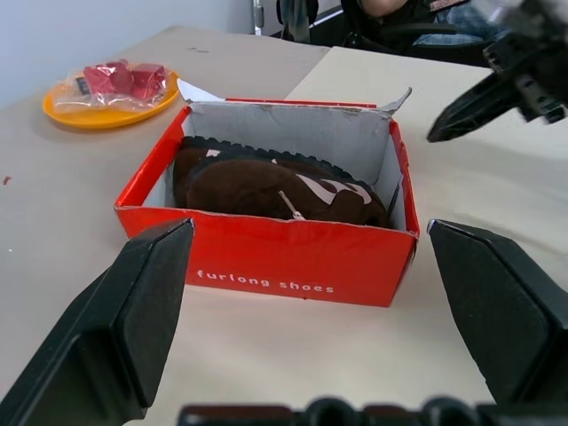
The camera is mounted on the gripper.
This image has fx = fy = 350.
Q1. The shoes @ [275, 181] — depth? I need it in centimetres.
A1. 23.4

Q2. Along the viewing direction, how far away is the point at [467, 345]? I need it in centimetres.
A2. 8.3

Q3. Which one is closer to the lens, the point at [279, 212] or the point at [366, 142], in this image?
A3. point at [279, 212]

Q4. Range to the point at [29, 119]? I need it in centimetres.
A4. 45.7

